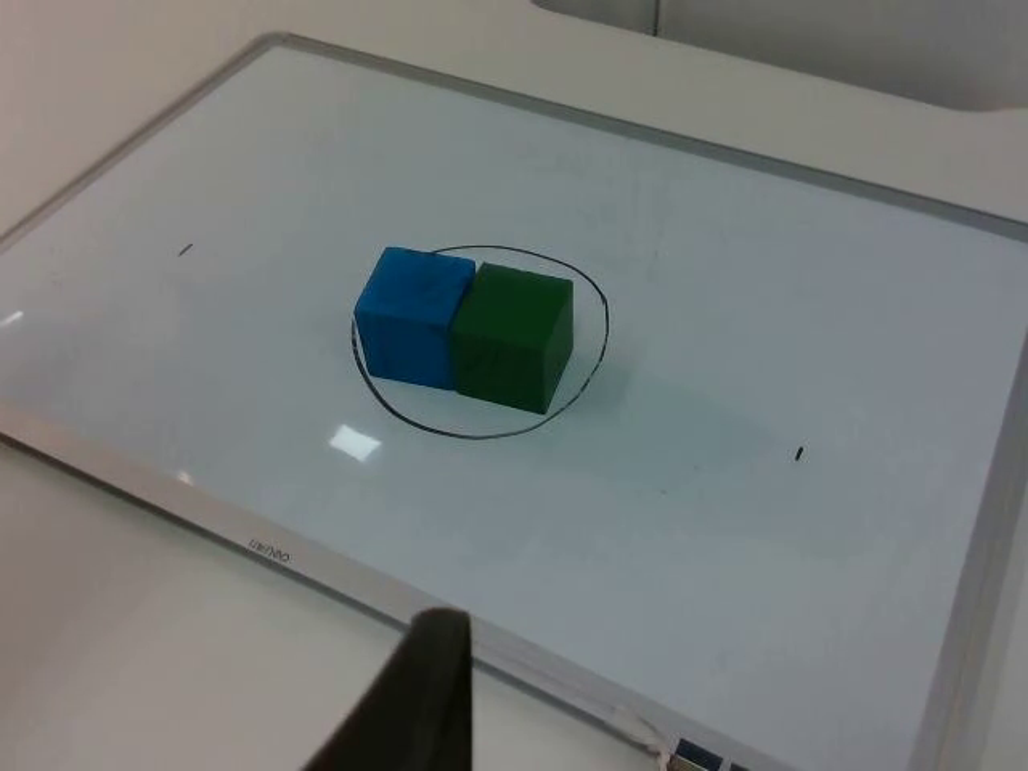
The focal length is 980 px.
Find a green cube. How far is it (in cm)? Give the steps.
Position in the image: (511, 333)
Opposite edges: (496, 403), (527, 271)
Span in the image = √((527 - 496)² + (403 - 271)²) = 136 px
Actual span ≈ 6.8 cm
Distance = focal length · actual span / span in the image = 980 · 6.8 / 136 = 49.0 cm
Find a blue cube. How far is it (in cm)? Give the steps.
Position in the image: (408, 304)
Opposite edges: (399, 379), (422, 252)
Span in the image = √((422 - 399)² + (379 - 252)²) = 129 px
Actual span ≈ 6.6 cm
Distance = focal length · actual span / span in the image = 980 · 6.6 / 129 = 50.1 cm
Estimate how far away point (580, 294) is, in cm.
55.7
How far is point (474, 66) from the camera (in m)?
0.724
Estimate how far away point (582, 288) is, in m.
0.560
